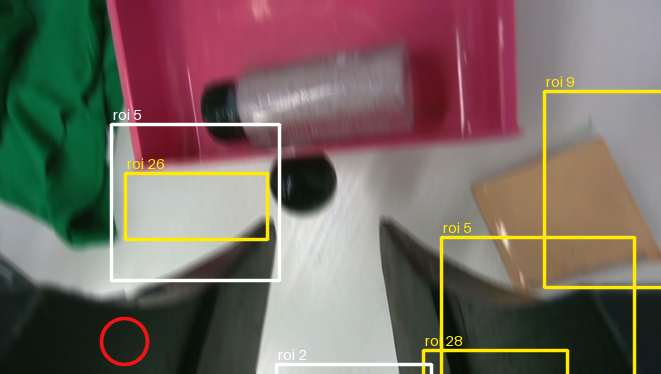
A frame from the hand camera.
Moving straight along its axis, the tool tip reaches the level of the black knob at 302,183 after 0.4 inches.
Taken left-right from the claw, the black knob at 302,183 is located 0.4 inches left.
